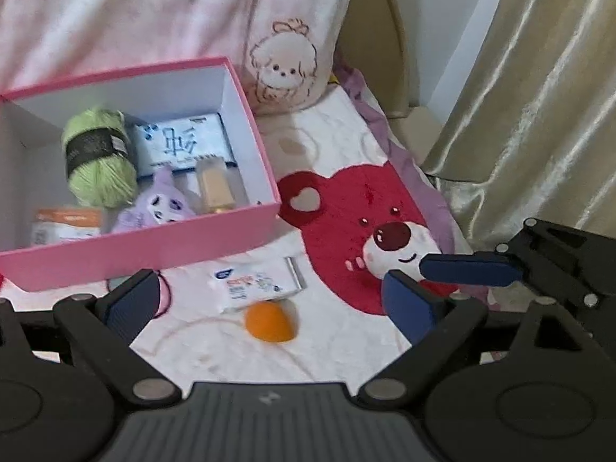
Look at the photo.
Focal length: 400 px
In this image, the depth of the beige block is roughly 43 cm.
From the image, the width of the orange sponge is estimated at 4 cm.
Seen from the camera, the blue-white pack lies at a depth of 47 cm.
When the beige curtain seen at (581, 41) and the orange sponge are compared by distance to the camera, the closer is the orange sponge.
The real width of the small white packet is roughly 4 cm.
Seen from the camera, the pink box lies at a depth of 35 cm.
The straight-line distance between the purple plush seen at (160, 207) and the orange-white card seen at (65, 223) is 11 cm.
